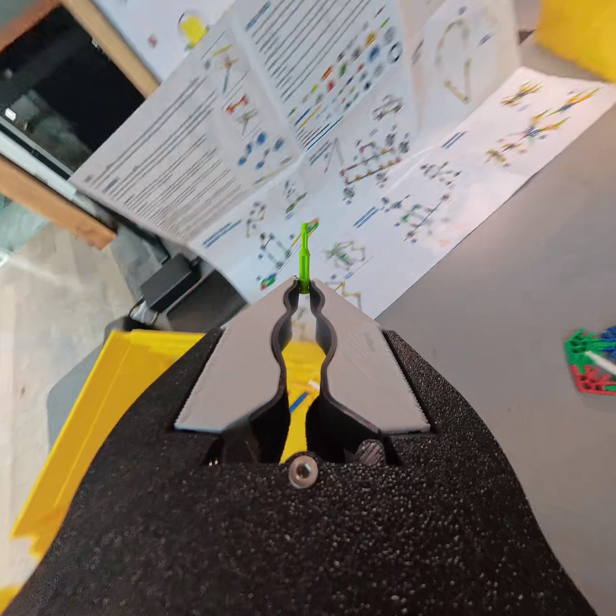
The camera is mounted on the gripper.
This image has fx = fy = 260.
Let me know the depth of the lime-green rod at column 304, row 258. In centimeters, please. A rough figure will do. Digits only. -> 14
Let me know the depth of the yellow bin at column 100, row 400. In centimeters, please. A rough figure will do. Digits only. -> 31
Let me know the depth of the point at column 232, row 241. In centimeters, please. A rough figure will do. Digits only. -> 38
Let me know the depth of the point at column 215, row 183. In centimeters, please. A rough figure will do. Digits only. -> 29
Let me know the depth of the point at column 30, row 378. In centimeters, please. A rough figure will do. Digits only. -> 168
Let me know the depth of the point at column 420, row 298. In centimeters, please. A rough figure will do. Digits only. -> 31
